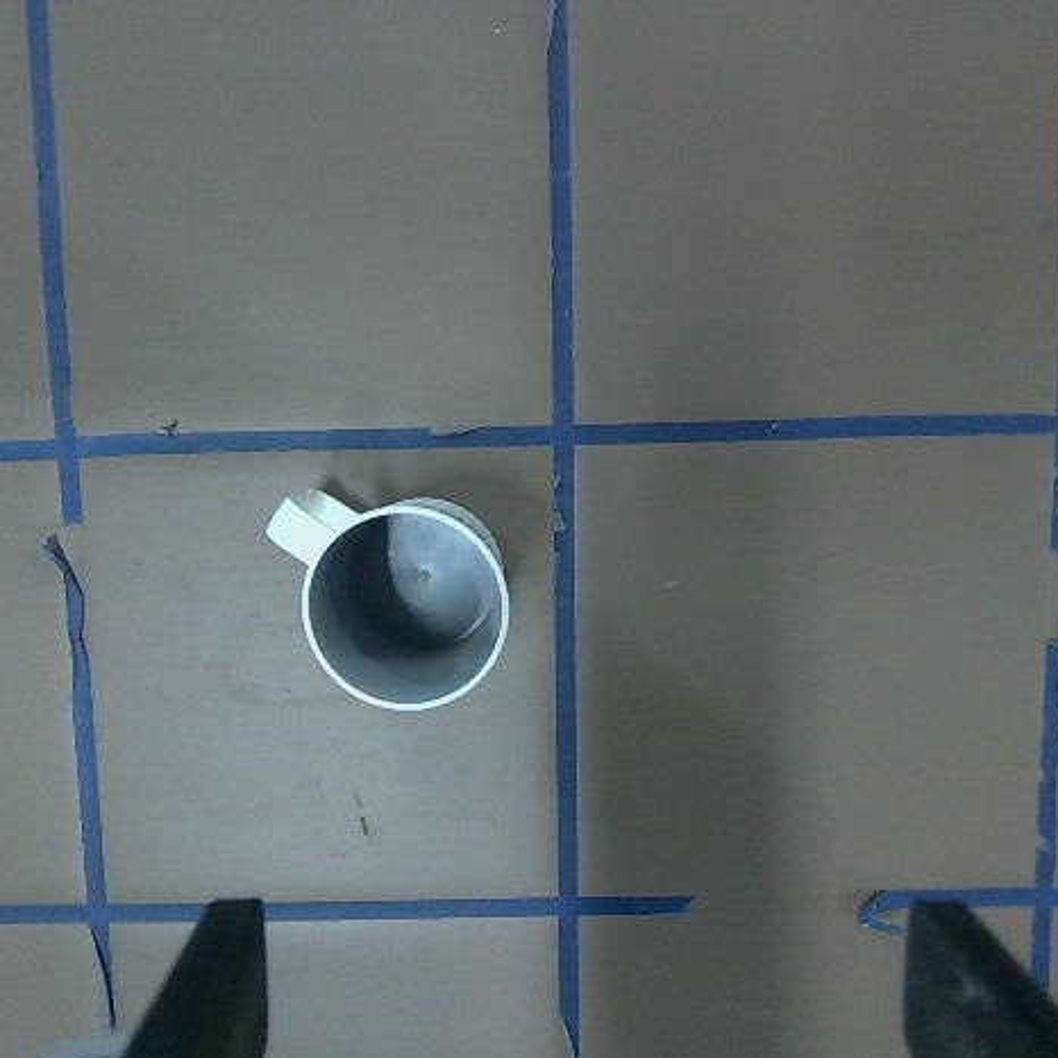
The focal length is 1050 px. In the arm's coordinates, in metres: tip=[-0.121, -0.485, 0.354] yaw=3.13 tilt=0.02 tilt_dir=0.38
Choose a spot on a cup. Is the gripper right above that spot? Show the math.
Cup: at (407, 600)
Going straight down, the gripper lands at: (534, 583)
Offset right in the picture ≈ -0.062 m
Offset up in the picture ≈ -0.008 m
Picture right, in the arm's axes = (cos(yaw), sin(yaw)) = (cos(3.13), sin(3.13)) = (-1.000, 0.012)
Picture up, in the arm's axes = (-sin(yaw), cos(yaw)) = (-0.012, -1.000)
Move = offset right × picture right + offset up × picture up = -0.062 × (-1.000, 0.012) + (-0.008) × (-0.012, -1.000) = (0.062, 0.007) m
Goal = tip + move = (-0.121, -0.485) + (0.062, 0.007) = (-0.059, -0.478) m
Length of the move = √(0.062² + 0.007²) = 0.062 m
Lined up (within 0.02 m)? 0.062 ≥ 0.02, so no
